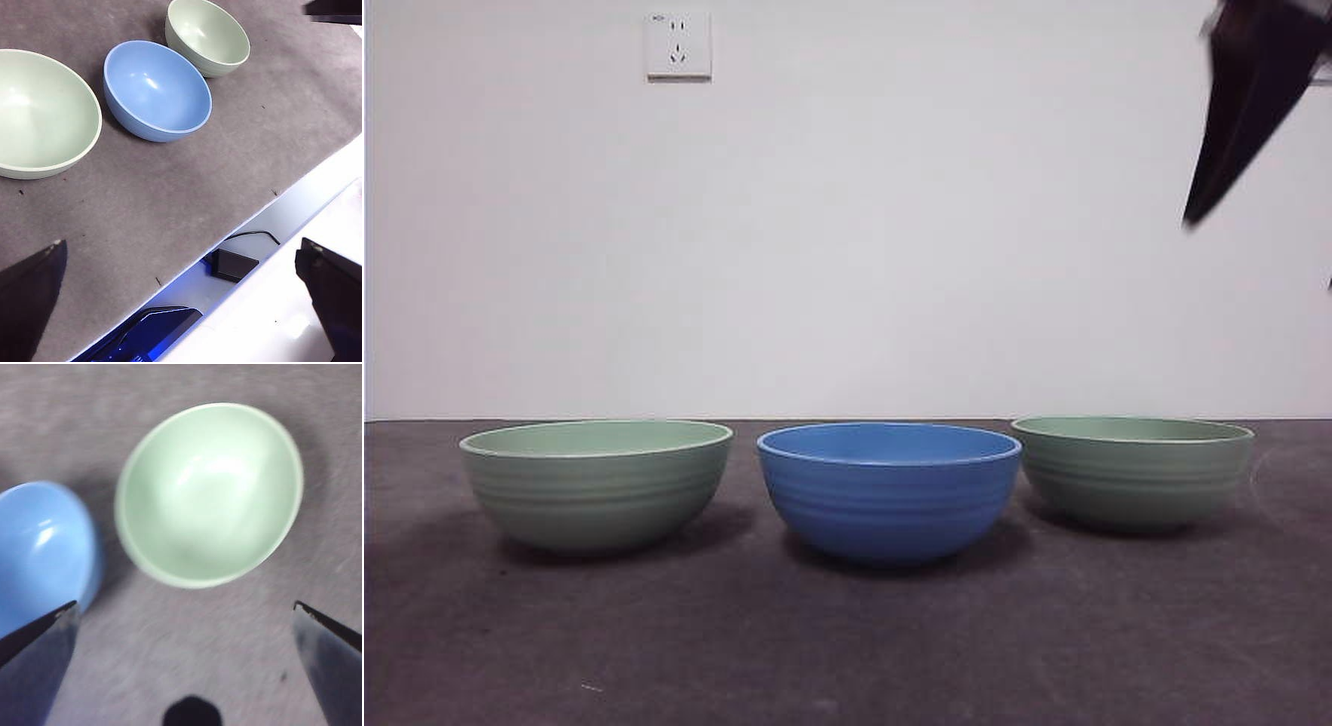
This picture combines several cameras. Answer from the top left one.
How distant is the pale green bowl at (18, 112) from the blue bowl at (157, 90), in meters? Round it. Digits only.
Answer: 0.18
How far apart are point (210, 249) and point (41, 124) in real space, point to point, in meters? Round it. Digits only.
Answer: 0.23
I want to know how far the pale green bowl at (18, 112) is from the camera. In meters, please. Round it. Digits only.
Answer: 0.36
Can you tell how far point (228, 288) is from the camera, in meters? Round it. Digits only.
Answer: 0.11
